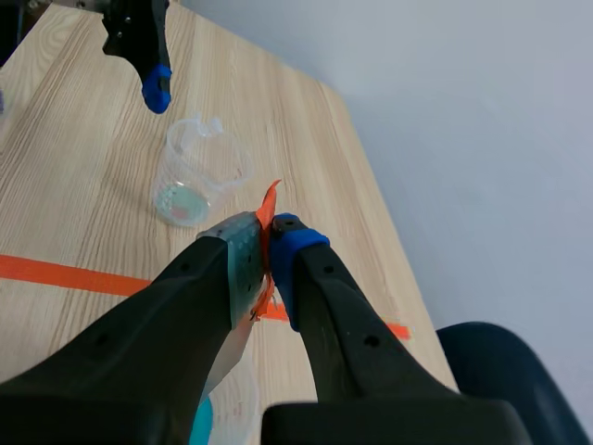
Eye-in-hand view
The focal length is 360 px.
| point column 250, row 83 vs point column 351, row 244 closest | point column 351, row 244 |
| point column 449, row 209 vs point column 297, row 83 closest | point column 297, row 83 |
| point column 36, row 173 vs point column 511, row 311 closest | point column 36, row 173 |
